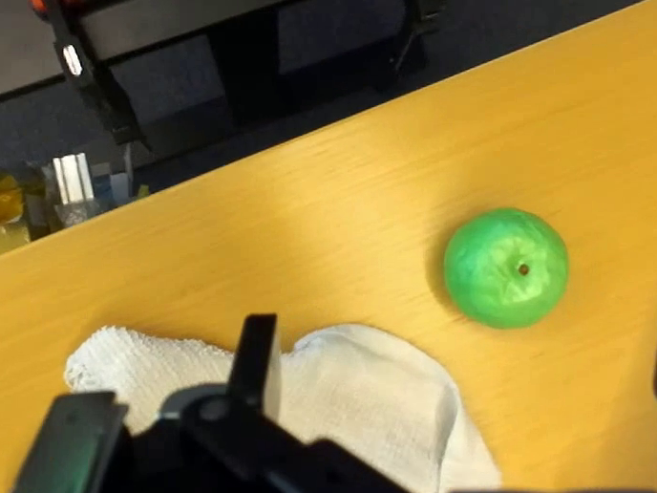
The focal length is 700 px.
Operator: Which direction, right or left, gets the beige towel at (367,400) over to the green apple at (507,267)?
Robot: right
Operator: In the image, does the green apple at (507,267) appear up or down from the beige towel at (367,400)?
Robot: up
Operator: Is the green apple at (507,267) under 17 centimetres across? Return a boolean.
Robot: true
